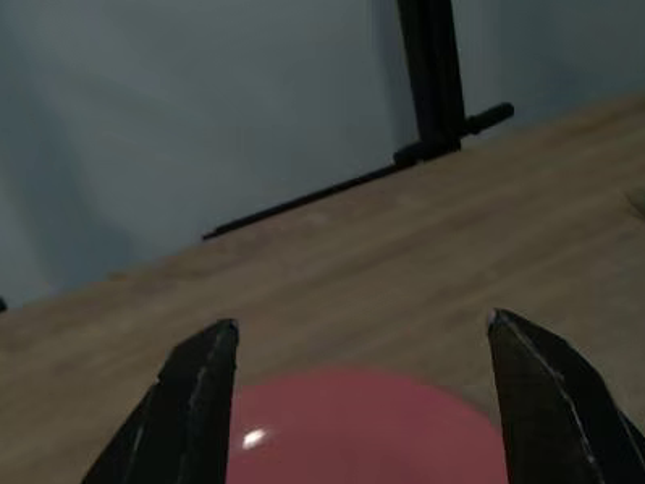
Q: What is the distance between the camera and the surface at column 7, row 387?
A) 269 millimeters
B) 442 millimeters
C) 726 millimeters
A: B
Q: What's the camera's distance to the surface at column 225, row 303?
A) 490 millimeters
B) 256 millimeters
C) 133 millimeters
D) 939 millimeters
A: A
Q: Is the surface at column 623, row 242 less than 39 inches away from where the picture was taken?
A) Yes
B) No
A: A
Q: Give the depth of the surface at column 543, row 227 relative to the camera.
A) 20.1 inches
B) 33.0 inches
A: A
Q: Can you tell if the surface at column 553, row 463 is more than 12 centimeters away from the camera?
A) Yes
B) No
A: B
